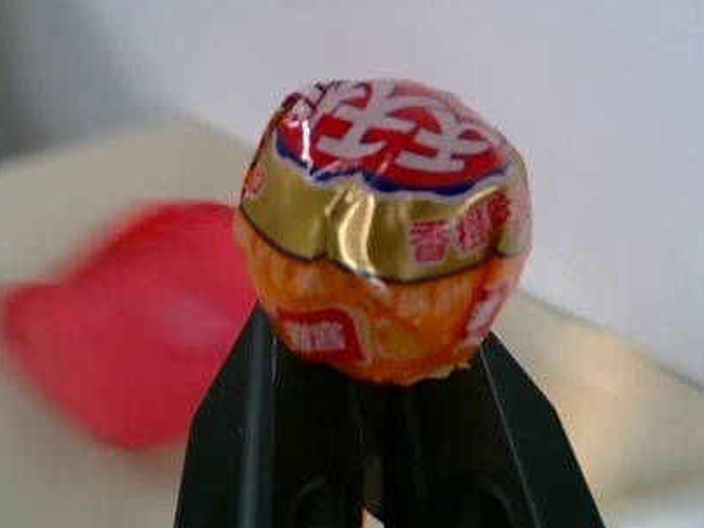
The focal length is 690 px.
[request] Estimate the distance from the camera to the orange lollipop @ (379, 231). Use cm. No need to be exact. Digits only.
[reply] 6
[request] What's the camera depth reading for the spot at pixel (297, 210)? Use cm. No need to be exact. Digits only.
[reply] 6
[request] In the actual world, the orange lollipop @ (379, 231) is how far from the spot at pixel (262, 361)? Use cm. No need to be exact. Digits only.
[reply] 2
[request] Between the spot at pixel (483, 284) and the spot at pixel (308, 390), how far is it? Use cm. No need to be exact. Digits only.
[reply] 2
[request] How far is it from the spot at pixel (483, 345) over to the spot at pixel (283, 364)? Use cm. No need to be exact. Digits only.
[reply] 2
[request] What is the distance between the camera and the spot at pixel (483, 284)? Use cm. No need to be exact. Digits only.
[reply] 6
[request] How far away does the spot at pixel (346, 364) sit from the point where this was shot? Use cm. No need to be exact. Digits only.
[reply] 7
